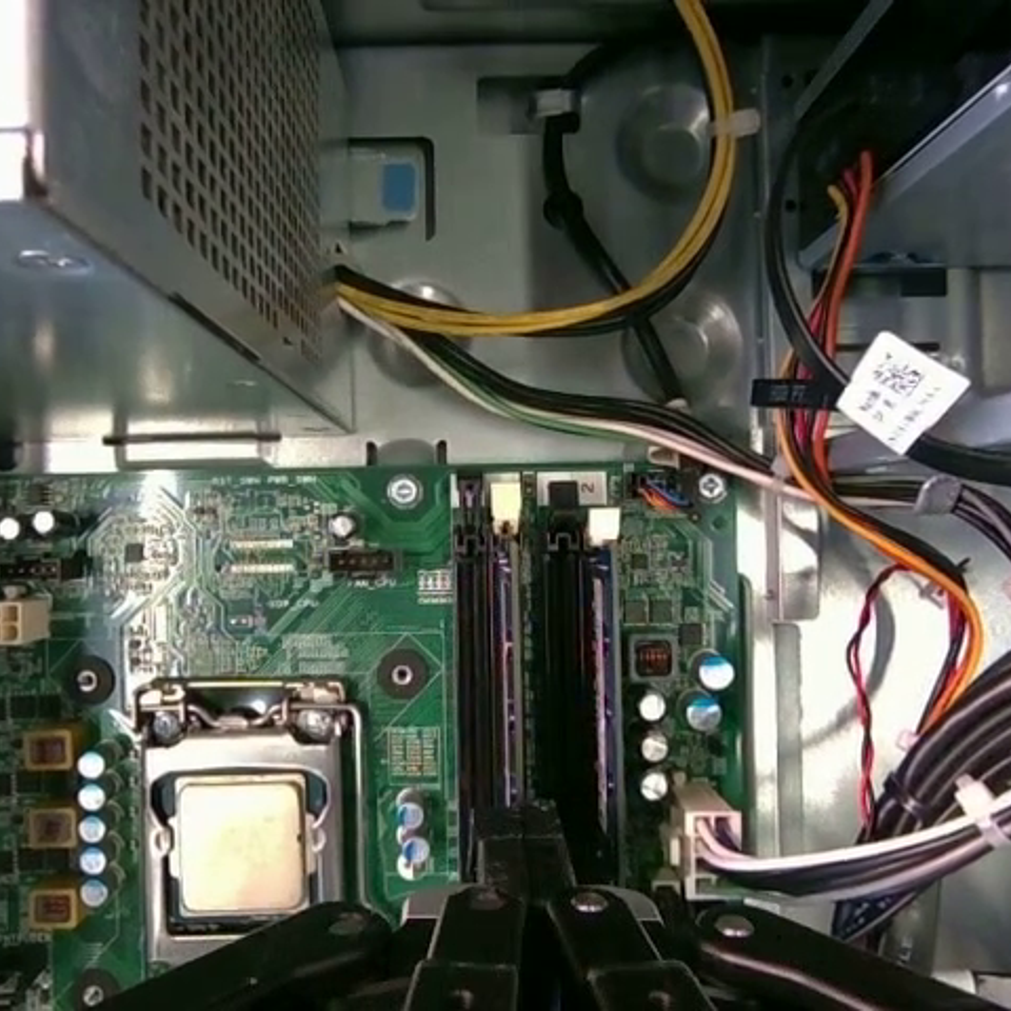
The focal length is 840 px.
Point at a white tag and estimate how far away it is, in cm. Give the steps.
Position in the image: (906, 384)
Edges: (857, 366), (938, 420)
Span in the image = √((938 − 857)² + (420 − 366)²) = 97 px
Real span ≈ 1.3 cm
Distance from the camera = focal length × real span / span in the image = 840 × 1.3 / 97 = 11.3 cm
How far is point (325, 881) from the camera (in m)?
0.192
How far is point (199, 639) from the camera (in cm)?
19.7
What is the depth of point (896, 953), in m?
0.140
